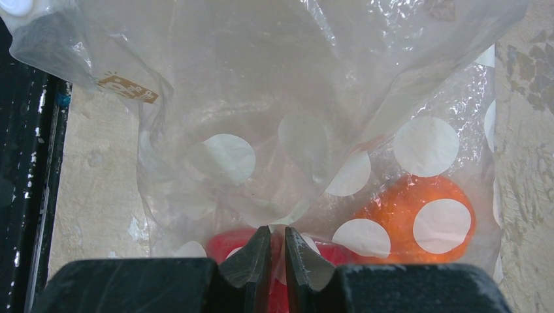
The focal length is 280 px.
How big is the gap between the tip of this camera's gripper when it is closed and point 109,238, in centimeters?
13.7

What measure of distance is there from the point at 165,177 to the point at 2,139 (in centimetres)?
12.1

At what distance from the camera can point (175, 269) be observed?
0.110ft

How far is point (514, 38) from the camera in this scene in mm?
277

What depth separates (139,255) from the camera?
204 millimetres

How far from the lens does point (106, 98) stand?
0.722ft

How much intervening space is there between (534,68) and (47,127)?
1.414ft

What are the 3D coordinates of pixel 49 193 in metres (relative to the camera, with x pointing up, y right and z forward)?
(-0.024, -0.168, 0.203)

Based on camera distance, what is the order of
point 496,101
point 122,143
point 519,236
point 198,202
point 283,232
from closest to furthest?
1. point 283,232
2. point 198,202
3. point 122,143
4. point 519,236
5. point 496,101

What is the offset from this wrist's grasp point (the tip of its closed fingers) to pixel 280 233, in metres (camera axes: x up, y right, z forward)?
(0.002, 0.002, -0.015)

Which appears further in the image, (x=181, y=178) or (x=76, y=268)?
(x=181, y=178)

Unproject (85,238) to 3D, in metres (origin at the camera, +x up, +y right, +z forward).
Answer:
(-0.056, -0.141, 0.201)

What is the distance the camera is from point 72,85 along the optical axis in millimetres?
219

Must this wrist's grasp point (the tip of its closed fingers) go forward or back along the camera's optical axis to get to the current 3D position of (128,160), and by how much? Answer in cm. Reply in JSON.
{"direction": "forward", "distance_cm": 6.8}

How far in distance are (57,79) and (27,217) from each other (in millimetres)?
105

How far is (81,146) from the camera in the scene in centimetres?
21.2

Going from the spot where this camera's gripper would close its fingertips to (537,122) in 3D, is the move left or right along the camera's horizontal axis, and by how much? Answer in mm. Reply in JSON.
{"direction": "right", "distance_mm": 242}

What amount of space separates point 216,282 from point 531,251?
0.31 metres

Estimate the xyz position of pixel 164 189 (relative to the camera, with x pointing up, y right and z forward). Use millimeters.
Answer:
(-21, -84, 204)

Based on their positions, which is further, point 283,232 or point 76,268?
point 283,232

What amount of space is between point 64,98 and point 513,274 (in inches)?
15.32

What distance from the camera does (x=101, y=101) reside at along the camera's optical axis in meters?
0.22

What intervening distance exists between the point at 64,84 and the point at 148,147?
0.09 meters

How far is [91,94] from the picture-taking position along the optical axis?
8.63 inches

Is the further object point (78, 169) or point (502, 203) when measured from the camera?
point (502, 203)

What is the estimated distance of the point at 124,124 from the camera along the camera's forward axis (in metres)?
0.22

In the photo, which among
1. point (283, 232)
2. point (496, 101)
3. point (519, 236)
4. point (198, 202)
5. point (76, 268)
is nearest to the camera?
point (76, 268)
